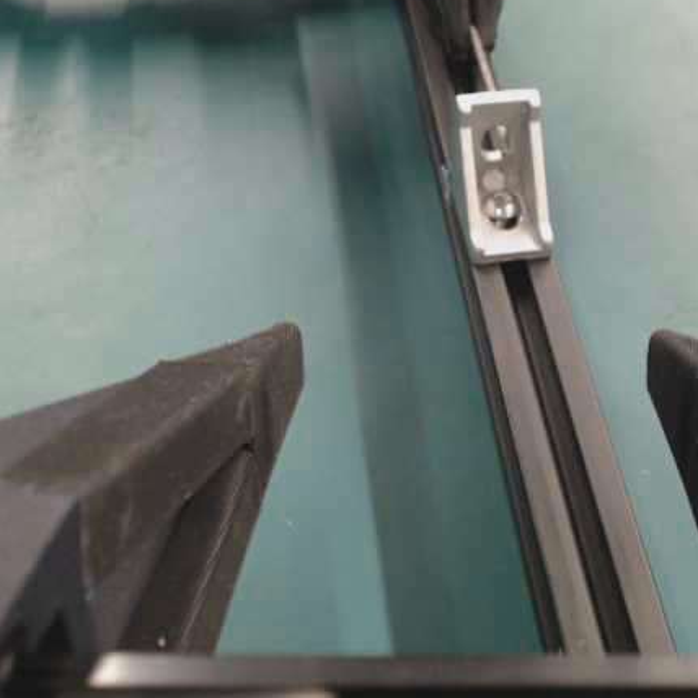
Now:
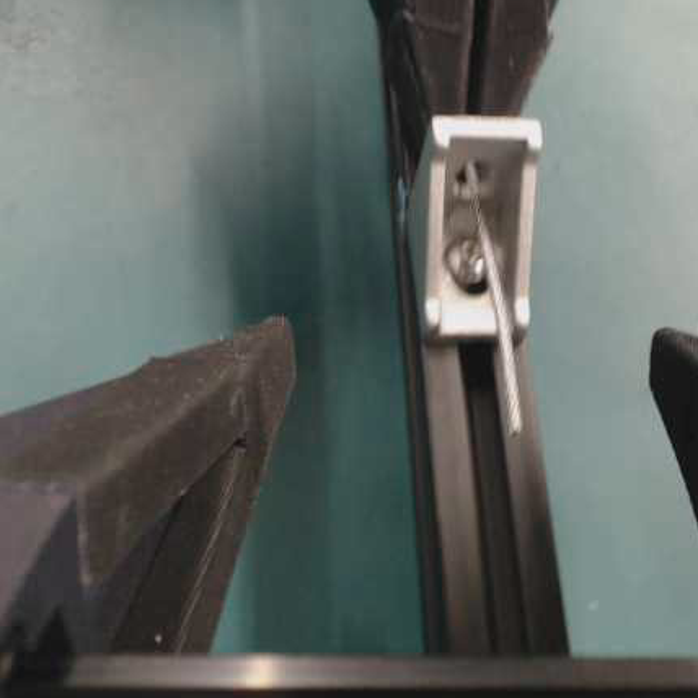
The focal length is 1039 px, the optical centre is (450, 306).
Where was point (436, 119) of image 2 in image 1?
[459, 96]
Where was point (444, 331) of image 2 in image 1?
[488, 253]
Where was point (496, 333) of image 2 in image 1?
[530, 251]
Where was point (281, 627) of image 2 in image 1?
[392, 509]
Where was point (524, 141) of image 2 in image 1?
[527, 102]
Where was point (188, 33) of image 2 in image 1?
[267, 110]
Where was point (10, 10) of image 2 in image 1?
[130, 111]
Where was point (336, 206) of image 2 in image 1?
[398, 215]
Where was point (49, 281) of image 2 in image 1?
[183, 289]
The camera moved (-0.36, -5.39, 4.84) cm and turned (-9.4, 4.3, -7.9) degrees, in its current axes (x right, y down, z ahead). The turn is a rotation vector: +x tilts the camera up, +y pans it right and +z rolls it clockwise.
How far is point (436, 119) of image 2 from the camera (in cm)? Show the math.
Same point in image 1: (459, 96)
Lens distortion: small
Without the rotation = (459, 96) rotated by (9.4, -4.3, 7.9) degrees = (422, -91)
Shift in y = -91 - 119 = -210 px
Pixels from centre = -91 - 306 = -397 px
Depth = (focal length * move down - pixels from centre * move ahead) / shift = (1039 * (-5.39) - (-397) * 4.84) / (-210) = (-5600.21 - (-1921.48)) / (-210) = -3678.73 / (-210) = 17.5 cm
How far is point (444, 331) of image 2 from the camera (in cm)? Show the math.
Same point in image 1: (488, 253)
Lens distortion: small
Without the rotation = (488, 253) rotated by (9.4, -4.3, 7.9) degrees = (429, 80)
Shift in y = 80 - 331 = -251 px
Pixels from centre = 80 - 306 = -226 px
Depth = (focal length * move down - pixels from centre * move ahead) / shift = (1039 * (-5.39) - (-226) * 4.84) / (-251) = (-5600.21 - (-1093.84)) / (-251) = -4506.37 / (-251) = 18.0 cm
